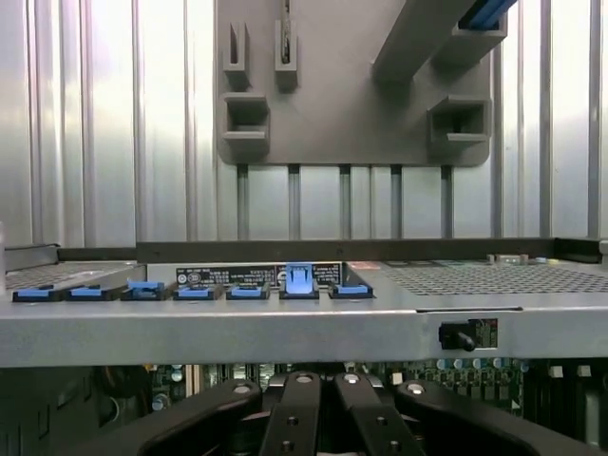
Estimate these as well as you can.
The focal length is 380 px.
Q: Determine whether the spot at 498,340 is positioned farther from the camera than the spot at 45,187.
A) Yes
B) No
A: B) No
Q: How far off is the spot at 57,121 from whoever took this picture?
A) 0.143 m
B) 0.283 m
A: B) 0.283 m
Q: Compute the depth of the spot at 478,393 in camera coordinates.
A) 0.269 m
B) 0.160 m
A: A) 0.269 m
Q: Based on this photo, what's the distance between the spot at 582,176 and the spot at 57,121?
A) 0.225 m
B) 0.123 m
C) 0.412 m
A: C) 0.412 m
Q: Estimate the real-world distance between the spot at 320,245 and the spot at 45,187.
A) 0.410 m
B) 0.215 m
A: B) 0.215 m
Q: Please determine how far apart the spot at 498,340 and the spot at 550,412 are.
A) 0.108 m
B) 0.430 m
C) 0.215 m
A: C) 0.215 m
